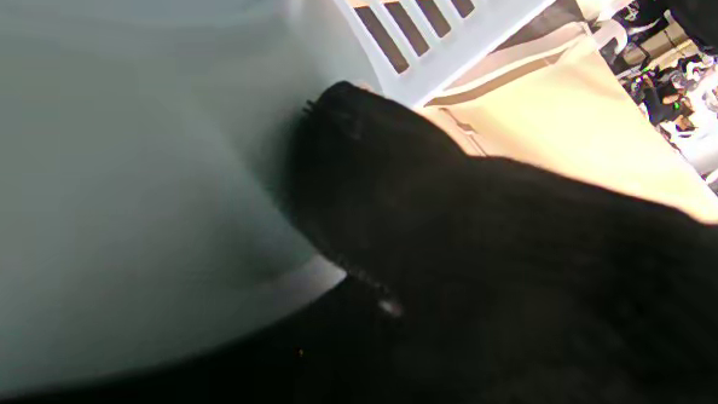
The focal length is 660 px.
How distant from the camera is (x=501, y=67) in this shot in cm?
98.1

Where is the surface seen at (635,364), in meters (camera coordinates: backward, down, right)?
(-0.068, 0.015, 0.026)

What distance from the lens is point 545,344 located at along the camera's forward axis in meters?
0.07

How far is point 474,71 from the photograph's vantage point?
0.95 m

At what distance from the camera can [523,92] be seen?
990mm

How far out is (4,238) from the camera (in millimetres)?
76

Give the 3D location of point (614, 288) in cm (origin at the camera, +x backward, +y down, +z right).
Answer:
(-7.2, 0.9, 2.5)

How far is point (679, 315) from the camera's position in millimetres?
69

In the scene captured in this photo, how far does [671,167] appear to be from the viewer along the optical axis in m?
1.09

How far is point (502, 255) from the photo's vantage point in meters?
0.08

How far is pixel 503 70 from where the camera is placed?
982 millimetres
